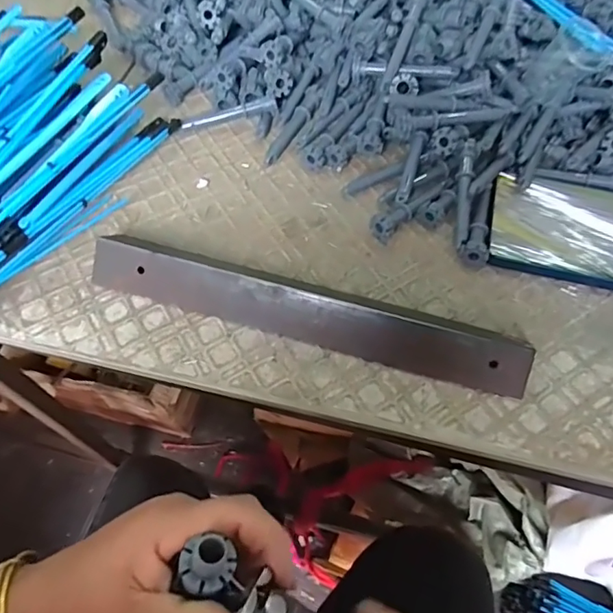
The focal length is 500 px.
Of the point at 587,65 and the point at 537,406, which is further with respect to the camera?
the point at 587,65

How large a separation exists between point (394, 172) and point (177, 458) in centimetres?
83.1

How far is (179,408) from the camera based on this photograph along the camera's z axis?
982mm

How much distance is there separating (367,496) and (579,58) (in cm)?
79.9

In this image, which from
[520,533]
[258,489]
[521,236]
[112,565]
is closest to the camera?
[112,565]

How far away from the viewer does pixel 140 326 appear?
14.28 inches

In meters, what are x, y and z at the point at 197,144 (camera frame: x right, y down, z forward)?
(-0.098, -0.147, 0.459)

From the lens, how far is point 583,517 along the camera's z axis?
2.289ft

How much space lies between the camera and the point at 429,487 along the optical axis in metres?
0.94

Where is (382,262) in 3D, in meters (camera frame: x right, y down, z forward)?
(0.060, -0.035, 0.394)

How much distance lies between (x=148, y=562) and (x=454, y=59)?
1.495 ft

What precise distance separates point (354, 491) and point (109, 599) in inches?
32.54

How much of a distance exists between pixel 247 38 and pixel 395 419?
372 mm

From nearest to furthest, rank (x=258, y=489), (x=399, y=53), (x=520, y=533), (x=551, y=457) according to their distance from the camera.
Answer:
(x=551, y=457)
(x=399, y=53)
(x=520, y=533)
(x=258, y=489)

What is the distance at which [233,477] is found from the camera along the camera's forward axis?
3.358 feet

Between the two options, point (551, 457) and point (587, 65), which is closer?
point (551, 457)

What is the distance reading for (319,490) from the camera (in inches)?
38.33

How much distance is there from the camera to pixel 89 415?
1.09 m

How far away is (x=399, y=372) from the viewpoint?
1.138 ft

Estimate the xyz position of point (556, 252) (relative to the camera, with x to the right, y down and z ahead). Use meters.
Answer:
(0.199, -0.043, 0.397)

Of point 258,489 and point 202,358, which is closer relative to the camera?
point 202,358

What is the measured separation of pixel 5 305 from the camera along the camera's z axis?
36.9 centimetres

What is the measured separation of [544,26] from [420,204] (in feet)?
0.67
